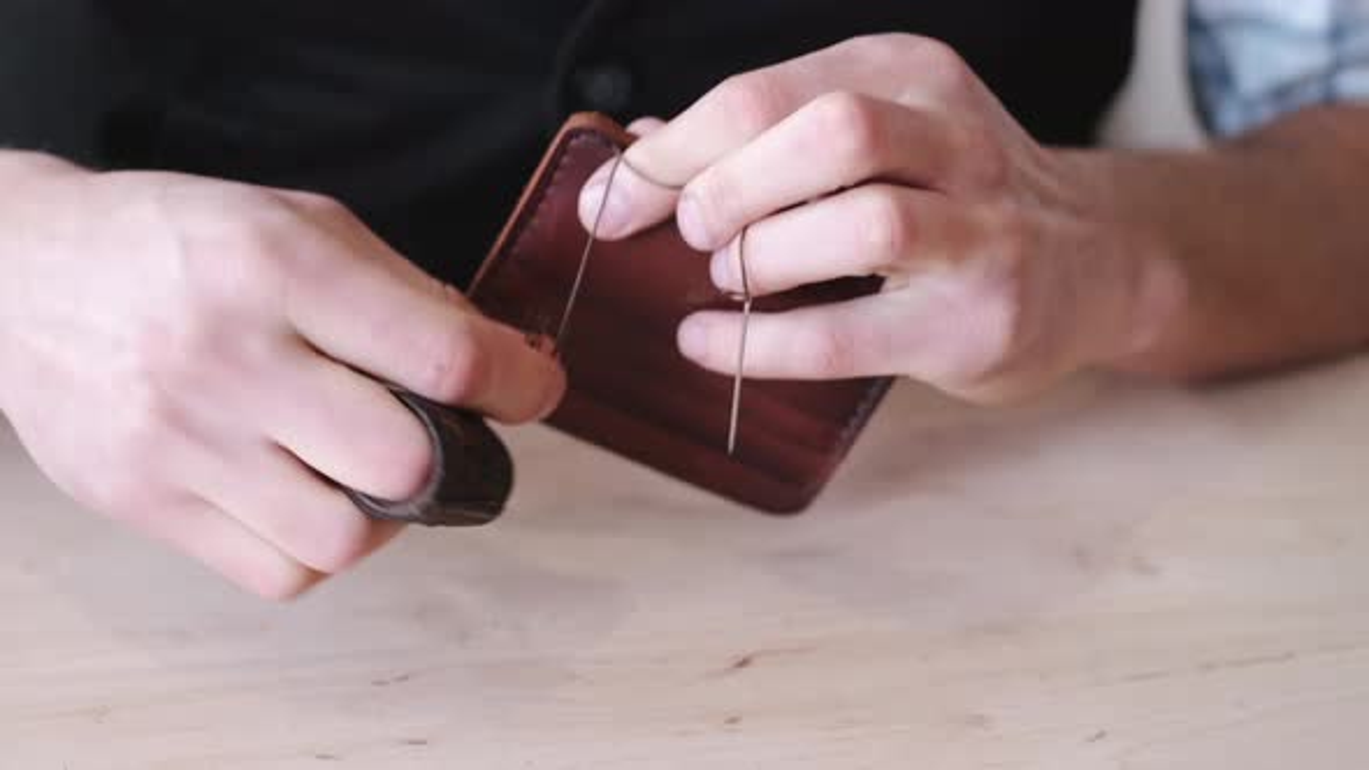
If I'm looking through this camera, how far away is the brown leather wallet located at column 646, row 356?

~439 mm

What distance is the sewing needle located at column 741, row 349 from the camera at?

~424 mm

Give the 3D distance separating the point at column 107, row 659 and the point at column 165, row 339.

~71 mm

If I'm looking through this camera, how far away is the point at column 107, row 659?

~415 mm

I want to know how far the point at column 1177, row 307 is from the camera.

~491 mm

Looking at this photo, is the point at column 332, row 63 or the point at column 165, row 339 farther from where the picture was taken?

the point at column 332, row 63

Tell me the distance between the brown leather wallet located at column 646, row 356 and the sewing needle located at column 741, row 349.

~25 mm

